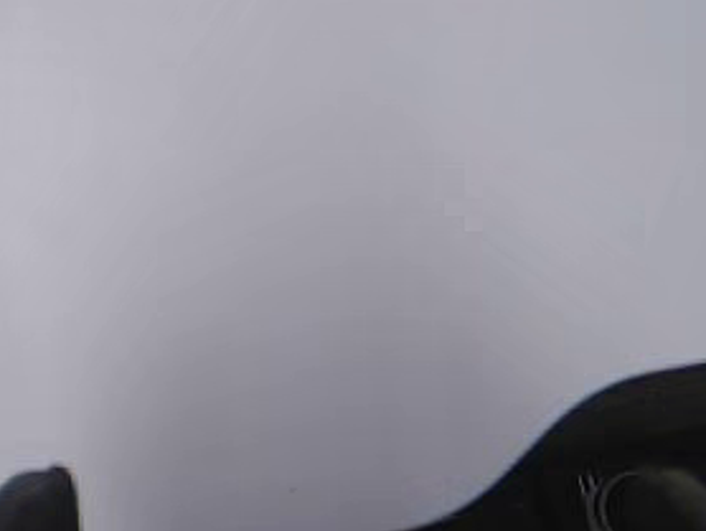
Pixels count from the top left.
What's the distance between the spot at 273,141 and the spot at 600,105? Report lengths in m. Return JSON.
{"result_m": 0.079}
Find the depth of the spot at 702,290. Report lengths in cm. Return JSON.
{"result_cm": 29.8}
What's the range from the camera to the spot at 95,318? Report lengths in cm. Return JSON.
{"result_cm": 27.9}
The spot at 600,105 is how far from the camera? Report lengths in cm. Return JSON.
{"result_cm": 29.9}
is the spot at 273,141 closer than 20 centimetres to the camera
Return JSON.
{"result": false}
